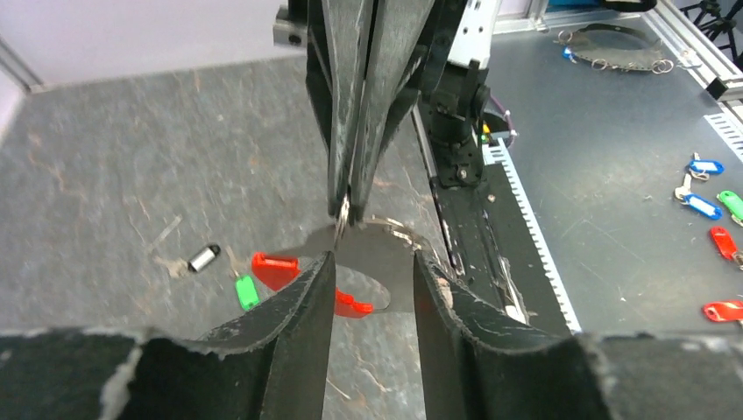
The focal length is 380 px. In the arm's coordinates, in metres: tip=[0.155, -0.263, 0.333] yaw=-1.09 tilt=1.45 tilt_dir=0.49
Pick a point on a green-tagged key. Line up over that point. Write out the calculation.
Green-tagged key: at (247, 290)
Spot straight below the gripper: (399, 383)
Offset right in the image ~ -0.190 m
Offset up in the image ~ 0.110 m
Image right, in the arm's axes = (cos(yaw), sin(yaw)) = (cos(-1.09), sin(-1.09)) = (0.462, -0.887)
Image up, in the arm's axes = (-sin(yaw), cos(yaw)) = (0.887, 0.462)
Move = offset right * image right + offset up * image up = -0.190 * (0.462, -0.887) + 0.110 * (0.887, 0.462) = (0.010, 0.219) m
Target = tip + move = (0.155, -0.263) + (0.010, 0.219) = (0.165, -0.044) m
Distance to move = sqrt(0.010**2 + 0.219**2) = 0.219 m
Already lined up (within 0.02 m)? 0.219 >= 0.02, so no
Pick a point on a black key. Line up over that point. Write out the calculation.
Black key: at (202, 258)
Spot straight below the gripper: (399, 383)
Offset right in the image ~ -0.258 m
Offset up in the image ~ 0.156 m
Image right, in the arm's axes = (cos(yaw), sin(yaw)) = (cos(-1.09), sin(-1.09)) = (0.462, -0.887)
Image up, in the arm's axes = (-sin(yaw), cos(yaw)) = (0.887, 0.462)
Move = offset right * image right + offset up * image up = -0.258 * (0.462, -0.887) + 0.156 * (0.887, 0.462) = (0.019, 0.301) m
Target = tip + move = (0.155, -0.263) + (0.019, 0.301) = (0.174, 0.038) m
Distance to move = sqrt(0.019**2 + 0.301**2) = 0.302 m
Already lined up (within 0.02 m)? 0.302 >= 0.02, so no
